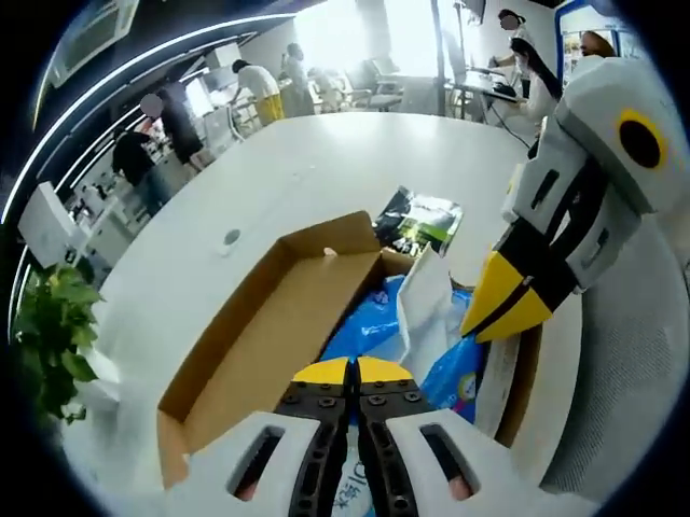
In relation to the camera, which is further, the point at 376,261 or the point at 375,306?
the point at 376,261

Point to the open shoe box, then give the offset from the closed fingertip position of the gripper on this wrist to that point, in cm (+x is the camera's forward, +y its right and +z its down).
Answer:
(270,323), offset (10.6, -8.9, 2.3)

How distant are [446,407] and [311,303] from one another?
0.15 metres

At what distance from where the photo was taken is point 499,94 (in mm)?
539

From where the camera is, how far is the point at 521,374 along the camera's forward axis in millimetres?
124

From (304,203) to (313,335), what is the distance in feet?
1.01

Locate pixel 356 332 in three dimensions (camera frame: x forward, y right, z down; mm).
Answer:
(136, 2, 47)

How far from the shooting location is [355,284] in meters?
0.18

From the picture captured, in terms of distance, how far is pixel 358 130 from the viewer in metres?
0.63

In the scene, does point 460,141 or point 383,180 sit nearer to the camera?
point 383,180

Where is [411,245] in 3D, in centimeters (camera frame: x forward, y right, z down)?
(30.7, 8.0, -1.6)

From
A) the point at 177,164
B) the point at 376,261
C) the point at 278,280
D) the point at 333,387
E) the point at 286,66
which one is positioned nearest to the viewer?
the point at 333,387

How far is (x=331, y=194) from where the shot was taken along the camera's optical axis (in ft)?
1.39

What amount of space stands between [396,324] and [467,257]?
0.664ft

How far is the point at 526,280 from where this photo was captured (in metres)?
0.09

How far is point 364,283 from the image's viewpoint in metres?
0.19

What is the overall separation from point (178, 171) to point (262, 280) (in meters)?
2.79

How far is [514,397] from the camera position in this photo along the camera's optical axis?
4.52 inches
